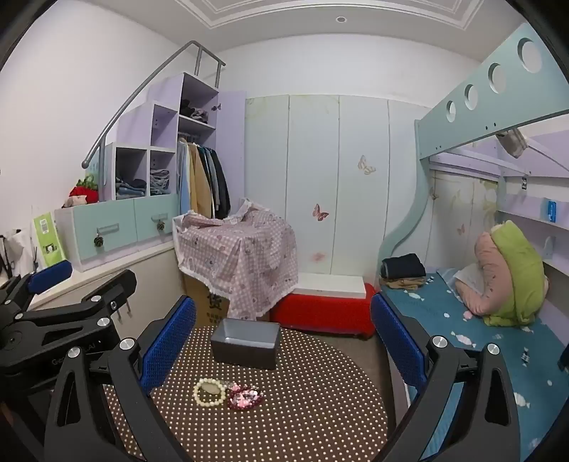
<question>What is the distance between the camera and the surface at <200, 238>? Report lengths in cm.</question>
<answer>114.6cm</answer>
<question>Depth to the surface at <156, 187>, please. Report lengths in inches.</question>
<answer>46.7in</answer>
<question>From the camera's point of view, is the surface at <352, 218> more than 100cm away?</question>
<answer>yes</answer>
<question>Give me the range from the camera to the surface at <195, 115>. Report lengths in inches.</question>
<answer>56.8in</answer>
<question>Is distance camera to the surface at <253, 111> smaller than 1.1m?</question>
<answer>no</answer>
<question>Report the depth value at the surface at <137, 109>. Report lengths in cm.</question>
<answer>100.3cm</answer>
